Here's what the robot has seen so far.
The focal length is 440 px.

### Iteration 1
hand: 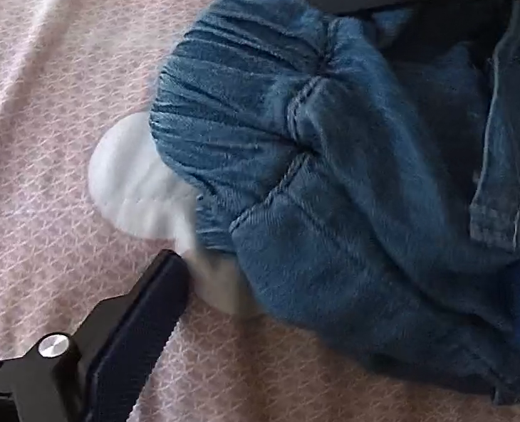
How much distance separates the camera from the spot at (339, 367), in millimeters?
Around 122 mm.

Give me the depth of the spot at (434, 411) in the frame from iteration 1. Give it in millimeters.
Maybe 124 mm.

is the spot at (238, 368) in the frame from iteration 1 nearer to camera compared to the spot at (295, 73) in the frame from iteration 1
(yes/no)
no


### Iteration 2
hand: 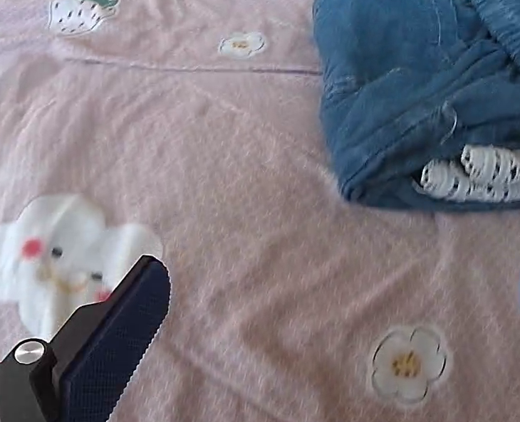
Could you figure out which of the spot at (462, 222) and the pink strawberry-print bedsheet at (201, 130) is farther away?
The pink strawberry-print bedsheet at (201, 130) is further away.

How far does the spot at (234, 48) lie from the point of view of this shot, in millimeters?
About 297 mm.

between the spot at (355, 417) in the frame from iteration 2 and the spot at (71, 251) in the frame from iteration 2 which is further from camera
I'd go with the spot at (71, 251) in the frame from iteration 2.

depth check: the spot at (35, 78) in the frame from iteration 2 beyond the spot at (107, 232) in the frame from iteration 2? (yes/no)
yes

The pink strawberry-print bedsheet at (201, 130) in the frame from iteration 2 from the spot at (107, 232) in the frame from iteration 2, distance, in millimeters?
Approximately 78 mm.

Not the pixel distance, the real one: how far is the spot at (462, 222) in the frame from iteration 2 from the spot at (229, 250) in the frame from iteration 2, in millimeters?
~110 mm

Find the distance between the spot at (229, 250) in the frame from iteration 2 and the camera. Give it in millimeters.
It's about 194 mm away.

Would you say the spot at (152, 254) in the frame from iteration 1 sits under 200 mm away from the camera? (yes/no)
yes

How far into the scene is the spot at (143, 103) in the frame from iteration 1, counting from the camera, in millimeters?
About 136 mm from the camera.

